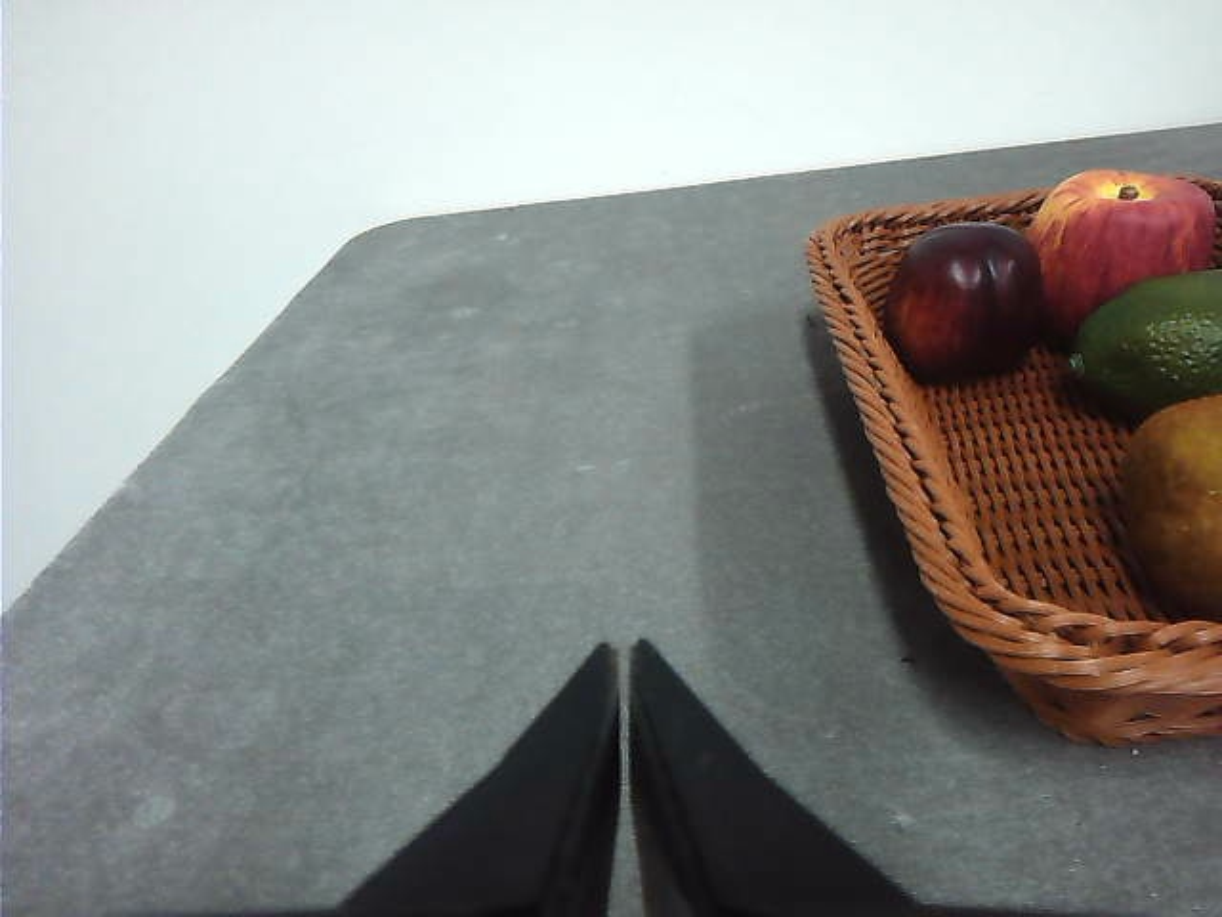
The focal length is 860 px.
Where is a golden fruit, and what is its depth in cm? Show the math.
Pixel: (1175, 503)
Opposite edges: (1170, 407), (1170, 606)
Span in the image = 606 - 407 = 199 px
Physical span ~ 5.7 cm
Distance from the camera = focal length * physical span / span in the image = 860 * 5.7 / 199 = 24.6 cm
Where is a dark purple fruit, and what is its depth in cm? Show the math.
Pixel: (963, 295)
Opposite edges: (951, 223), (973, 377)
Span in the image = sqrt((973 - 951)**2 + (377 - 223)**2) = 156 px
Physical span ~ 6.3 cm
Distance from the camera = focal length * physical span / span in the image = 860 * 6.3 / 156 = 34.7 cm
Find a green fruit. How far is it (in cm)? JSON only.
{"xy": [1156, 344], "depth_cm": 30.5}
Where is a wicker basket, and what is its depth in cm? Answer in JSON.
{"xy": [919, 430], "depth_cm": 26.4}
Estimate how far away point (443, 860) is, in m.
0.073
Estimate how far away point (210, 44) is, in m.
0.660
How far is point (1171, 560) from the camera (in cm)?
23.7
